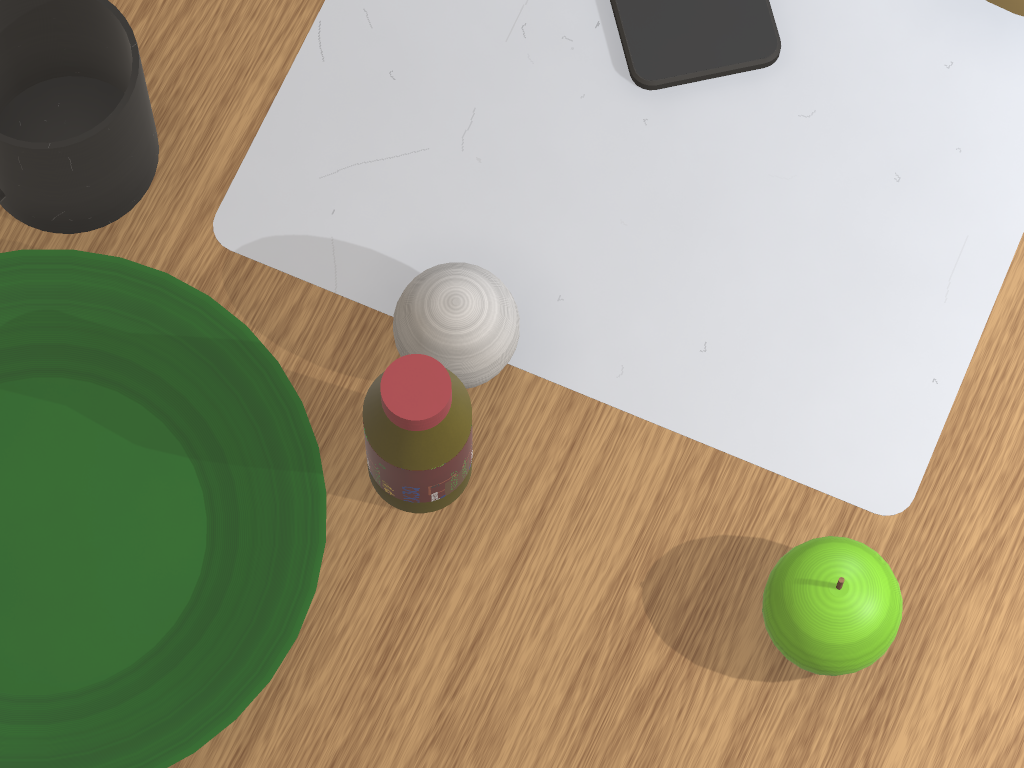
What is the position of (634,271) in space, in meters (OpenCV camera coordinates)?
(0.056, -0.052, 1.461)

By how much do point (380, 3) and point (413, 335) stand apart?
194 millimetres

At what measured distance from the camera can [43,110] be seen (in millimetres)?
1483

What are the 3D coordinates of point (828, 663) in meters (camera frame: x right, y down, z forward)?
(0.135, 0.119, 1.357)

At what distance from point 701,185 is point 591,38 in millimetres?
91

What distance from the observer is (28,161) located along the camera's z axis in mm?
1393

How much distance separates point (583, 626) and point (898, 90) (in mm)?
302

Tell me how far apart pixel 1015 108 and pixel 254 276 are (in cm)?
36.4

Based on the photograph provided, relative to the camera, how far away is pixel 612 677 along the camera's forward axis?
1.393 meters

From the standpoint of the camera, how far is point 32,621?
1395 mm

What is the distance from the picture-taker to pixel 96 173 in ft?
4.644

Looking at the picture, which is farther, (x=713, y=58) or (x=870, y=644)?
(x=713, y=58)

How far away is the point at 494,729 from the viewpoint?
1.384 metres

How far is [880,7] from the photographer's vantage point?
151.0 centimetres

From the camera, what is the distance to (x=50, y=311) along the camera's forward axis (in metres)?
1.436

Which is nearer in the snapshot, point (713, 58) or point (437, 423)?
point (437, 423)

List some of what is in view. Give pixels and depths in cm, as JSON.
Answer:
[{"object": "ball", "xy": [458, 321], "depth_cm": 139.1}]
